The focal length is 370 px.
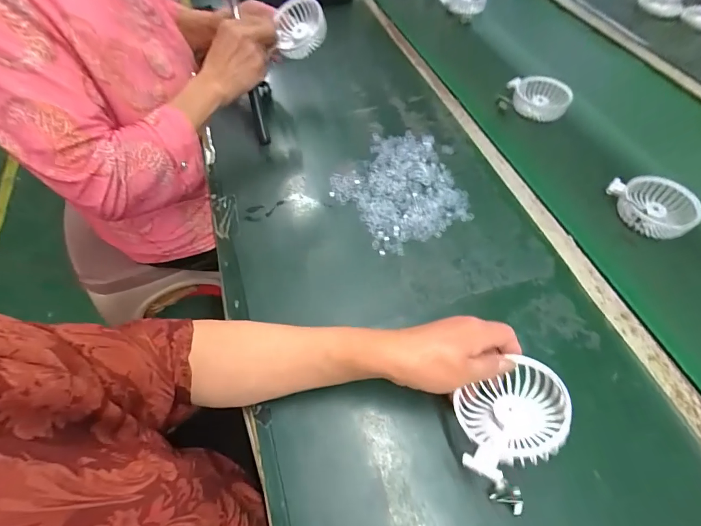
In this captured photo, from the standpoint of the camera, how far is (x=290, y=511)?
1.068 ft

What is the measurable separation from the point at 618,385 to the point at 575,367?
0.134 ft

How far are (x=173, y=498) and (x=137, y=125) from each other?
419 mm

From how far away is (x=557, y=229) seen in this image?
0.488 m

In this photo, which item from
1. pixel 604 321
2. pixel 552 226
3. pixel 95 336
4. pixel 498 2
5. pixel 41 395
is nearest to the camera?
pixel 41 395

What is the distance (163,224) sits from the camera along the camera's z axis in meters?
0.615

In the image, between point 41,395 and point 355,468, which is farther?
point 355,468

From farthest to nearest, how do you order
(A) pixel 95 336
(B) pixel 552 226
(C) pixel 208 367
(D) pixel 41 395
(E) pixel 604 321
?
(B) pixel 552 226 > (E) pixel 604 321 > (C) pixel 208 367 > (A) pixel 95 336 > (D) pixel 41 395

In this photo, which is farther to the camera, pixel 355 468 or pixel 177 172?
pixel 177 172

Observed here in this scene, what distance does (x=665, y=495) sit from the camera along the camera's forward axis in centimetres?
32.2

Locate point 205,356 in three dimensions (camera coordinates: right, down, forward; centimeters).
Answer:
(-13.5, 8.7, 34.1)

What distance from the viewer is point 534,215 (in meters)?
0.500

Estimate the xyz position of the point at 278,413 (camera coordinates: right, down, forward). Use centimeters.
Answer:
(-7.2, 15.1, 36.8)

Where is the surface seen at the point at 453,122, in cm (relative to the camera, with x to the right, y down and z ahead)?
(16.7, -22.7, 59.7)

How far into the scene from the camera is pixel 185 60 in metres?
0.563

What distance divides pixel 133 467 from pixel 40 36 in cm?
41.5

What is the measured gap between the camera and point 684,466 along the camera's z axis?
0.332m

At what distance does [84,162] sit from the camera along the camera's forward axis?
41.2 centimetres

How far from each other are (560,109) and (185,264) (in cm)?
71.3

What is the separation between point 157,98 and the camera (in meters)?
0.503

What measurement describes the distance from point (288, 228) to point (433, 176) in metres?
0.219

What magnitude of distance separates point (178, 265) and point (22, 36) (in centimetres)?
41.4

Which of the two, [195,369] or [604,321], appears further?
[604,321]
